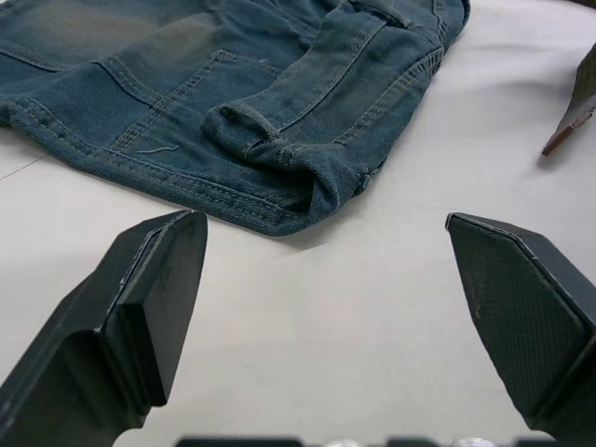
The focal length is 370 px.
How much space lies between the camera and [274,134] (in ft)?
0.71

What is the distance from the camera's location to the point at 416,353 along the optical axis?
0.16m

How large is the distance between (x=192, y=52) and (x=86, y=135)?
11.5cm

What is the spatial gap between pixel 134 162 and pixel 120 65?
0.10 metres

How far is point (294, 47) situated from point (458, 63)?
156 millimetres

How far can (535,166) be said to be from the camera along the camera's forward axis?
0.25m

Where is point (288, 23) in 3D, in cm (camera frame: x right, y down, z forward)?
(-0.8, -17.8, 32.6)

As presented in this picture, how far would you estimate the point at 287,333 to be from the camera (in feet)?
0.52

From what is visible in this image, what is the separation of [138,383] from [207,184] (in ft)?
0.47

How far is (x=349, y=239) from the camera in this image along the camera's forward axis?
19.4 centimetres

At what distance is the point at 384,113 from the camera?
0.25m

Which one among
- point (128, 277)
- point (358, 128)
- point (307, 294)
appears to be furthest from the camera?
point (358, 128)

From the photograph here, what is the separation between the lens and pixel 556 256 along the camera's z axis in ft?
0.22

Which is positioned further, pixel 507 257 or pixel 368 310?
pixel 368 310

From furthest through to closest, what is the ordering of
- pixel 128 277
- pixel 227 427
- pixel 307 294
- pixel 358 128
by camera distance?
pixel 358 128 > pixel 307 294 > pixel 227 427 > pixel 128 277

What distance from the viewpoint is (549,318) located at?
0.06m

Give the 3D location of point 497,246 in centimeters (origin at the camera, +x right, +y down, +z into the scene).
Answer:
(4.2, 0.5, 7.6)

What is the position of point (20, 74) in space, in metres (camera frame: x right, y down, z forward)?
(-0.194, -0.104, 0.255)

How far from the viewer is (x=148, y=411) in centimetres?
6.8

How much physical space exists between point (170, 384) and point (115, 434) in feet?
0.04

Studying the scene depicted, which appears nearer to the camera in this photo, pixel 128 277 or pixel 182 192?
pixel 128 277

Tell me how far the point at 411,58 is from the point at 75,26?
27.6cm
